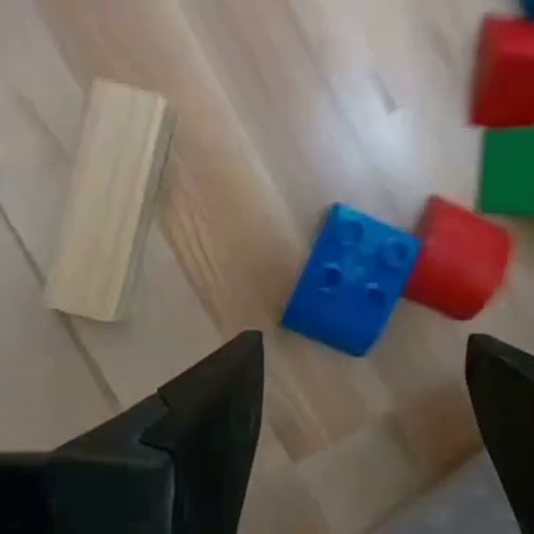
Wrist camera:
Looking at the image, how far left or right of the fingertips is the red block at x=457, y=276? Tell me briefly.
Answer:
0.033 meters to the right, more or less.
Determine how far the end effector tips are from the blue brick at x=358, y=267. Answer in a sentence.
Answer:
I estimate 0.051 meters.
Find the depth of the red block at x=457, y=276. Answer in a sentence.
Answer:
The red block at x=457, y=276 sits about 0.159 meters away.
